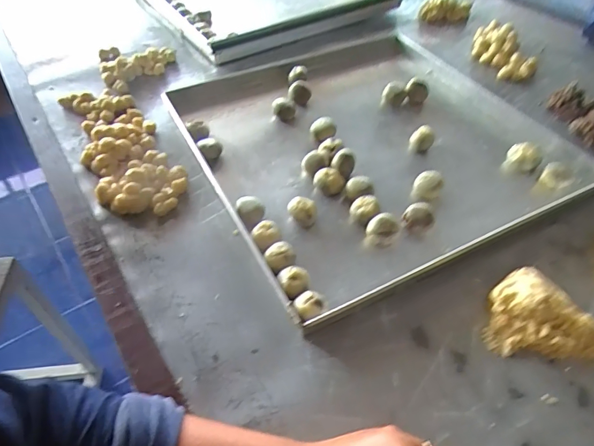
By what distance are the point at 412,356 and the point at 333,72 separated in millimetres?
592

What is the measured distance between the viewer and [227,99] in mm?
780

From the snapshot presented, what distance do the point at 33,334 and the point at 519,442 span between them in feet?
2.67

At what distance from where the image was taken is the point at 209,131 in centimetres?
69.6

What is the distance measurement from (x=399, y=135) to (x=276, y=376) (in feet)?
1.50

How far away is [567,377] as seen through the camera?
43.8 centimetres

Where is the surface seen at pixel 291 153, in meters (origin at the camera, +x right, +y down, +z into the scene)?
(-0.010, -0.113, 0.688)

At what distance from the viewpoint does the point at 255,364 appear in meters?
0.44

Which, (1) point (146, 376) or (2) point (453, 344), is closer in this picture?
(1) point (146, 376)

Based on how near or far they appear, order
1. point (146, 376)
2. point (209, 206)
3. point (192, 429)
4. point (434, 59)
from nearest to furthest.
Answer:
point (192, 429), point (146, 376), point (209, 206), point (434, 59)

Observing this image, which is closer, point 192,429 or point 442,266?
point 192,429

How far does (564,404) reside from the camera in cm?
42.3

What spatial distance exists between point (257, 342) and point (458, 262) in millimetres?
271

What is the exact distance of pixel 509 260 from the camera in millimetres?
545

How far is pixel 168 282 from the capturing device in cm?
50.6

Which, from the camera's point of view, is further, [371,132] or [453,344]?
[371,132]

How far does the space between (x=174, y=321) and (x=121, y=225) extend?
16.8 cm

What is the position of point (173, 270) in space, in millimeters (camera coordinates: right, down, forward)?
(-152, 58, 518)

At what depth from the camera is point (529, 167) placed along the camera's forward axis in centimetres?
65.1

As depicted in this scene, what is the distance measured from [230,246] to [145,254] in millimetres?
108

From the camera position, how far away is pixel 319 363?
0.44m

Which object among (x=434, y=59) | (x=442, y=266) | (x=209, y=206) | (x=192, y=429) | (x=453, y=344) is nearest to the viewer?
(x=192, y=429)

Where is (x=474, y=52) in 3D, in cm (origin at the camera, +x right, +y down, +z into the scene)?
(36.8, -35.5, 89.3)
